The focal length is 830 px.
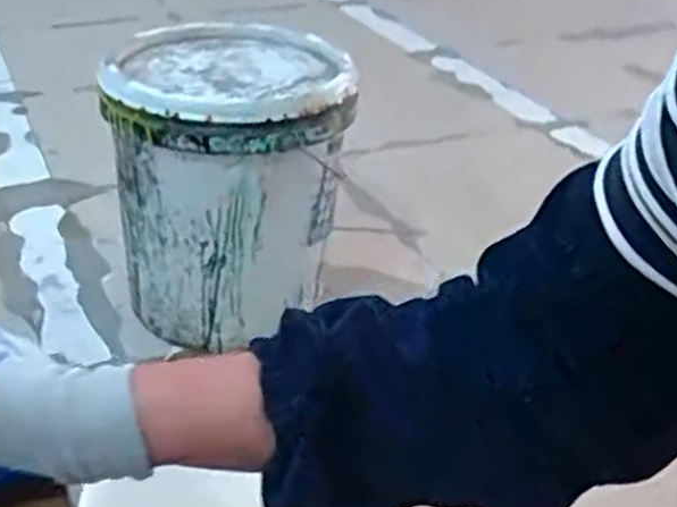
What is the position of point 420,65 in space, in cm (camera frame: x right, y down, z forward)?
(18.2, -41.9, 187.7)

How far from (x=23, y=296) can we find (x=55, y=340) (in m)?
0.10

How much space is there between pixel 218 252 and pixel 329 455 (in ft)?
1.96

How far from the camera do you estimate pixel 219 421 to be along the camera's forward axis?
14.22 inches

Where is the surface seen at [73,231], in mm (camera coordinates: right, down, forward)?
(-401, -33, 1236)

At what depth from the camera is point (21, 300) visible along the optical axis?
1095 mm

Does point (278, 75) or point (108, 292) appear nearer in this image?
point (278, 75)

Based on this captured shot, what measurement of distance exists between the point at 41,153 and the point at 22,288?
372 millimetres

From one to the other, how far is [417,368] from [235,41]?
77.0cm

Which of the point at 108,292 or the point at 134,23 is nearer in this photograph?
the point at 108,292

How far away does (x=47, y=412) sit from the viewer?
0.35 metres

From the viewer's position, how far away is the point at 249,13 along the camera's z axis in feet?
7.60

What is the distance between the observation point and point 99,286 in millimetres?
1143

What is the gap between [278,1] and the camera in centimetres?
234.7

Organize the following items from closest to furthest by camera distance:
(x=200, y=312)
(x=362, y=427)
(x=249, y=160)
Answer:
(x=362, y=427) < (x=249, y=160) < (x=200, y=312)

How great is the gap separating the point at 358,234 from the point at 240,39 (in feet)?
1.13

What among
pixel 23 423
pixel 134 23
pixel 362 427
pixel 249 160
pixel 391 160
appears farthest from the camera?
pixel 134 23

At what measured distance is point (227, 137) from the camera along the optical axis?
0.87 m

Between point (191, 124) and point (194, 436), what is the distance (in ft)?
1.82

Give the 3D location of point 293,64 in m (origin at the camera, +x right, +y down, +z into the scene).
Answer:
(-0.055, -0.230, 1.013)

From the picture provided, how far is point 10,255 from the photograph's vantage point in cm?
116.5

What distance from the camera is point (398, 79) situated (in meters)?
1.80

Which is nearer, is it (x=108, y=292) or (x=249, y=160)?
(x=249, y=160)
